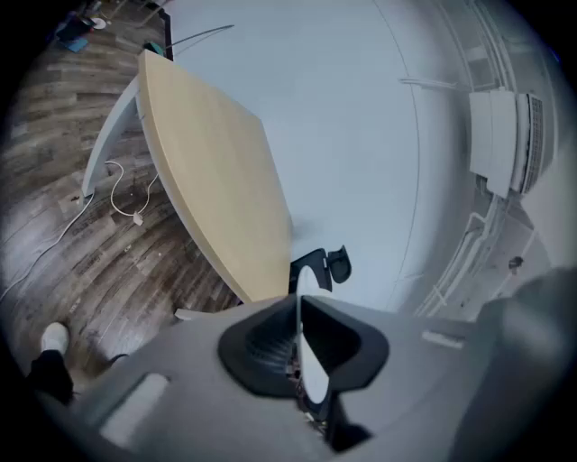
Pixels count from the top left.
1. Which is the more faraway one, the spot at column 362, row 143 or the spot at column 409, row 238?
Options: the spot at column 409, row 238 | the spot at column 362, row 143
the spot at column 409, row 238
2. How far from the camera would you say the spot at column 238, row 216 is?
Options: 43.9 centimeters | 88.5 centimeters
43.9 centimeters
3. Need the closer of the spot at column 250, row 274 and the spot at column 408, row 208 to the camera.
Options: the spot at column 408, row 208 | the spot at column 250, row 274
the spot at column 250, row 274
